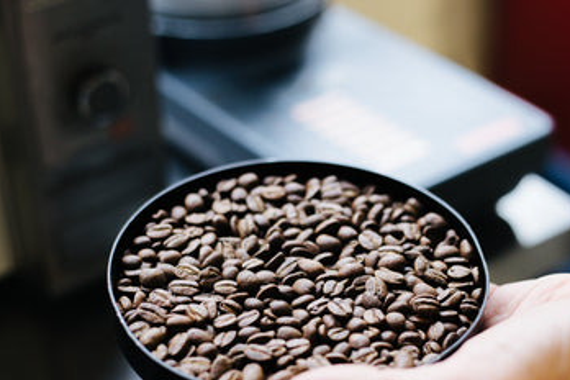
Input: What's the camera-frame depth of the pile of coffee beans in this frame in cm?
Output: around 56.3 cm
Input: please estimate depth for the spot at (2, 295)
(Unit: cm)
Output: around 71.8 cm
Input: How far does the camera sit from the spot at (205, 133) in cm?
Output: around 74.4 cm
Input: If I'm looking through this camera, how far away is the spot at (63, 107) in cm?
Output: around 65.9 cm
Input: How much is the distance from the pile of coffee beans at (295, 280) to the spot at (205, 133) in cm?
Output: around 20.1 cm
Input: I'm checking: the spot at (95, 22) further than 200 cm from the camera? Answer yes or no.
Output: no
